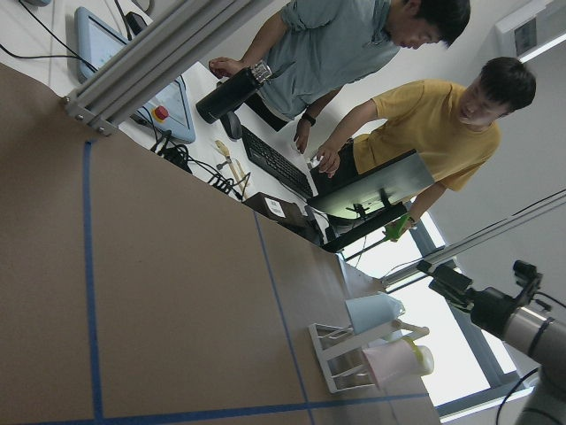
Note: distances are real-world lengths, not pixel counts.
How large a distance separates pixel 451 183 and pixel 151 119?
1353mm

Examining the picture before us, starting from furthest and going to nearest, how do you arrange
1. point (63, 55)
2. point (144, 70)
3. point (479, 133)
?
point (479, 133) → point (63, 55) → point (144, 70)

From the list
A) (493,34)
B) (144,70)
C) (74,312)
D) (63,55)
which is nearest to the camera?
(74,312)

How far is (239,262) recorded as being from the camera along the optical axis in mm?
729

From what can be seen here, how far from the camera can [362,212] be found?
4.475ft

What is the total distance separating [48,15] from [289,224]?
0.717 metres

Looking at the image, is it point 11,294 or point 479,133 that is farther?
point 479,133

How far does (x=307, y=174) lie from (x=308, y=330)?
1036mm

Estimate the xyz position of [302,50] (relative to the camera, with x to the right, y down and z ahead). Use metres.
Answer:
(0.070, -0.585, 1.468)

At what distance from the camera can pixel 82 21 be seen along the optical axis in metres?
0.817

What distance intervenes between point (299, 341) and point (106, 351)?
1.380 ft

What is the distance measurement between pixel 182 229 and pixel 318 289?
0.444 m

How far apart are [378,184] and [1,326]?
0.978m

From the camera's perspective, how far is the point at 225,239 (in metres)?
0.729

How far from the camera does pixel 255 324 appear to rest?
675mm

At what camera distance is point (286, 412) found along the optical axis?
2.046 feet

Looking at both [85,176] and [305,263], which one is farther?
[305,263]

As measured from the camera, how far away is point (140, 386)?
431mm

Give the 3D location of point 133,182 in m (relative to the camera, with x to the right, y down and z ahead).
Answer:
(-0.214, -0.046, 0.585)

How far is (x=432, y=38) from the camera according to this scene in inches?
50.68

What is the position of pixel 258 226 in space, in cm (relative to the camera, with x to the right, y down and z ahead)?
(-5.2, 2.4, 86.8)

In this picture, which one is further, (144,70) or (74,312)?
(144,70)

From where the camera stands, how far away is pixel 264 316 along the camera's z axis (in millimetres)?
710
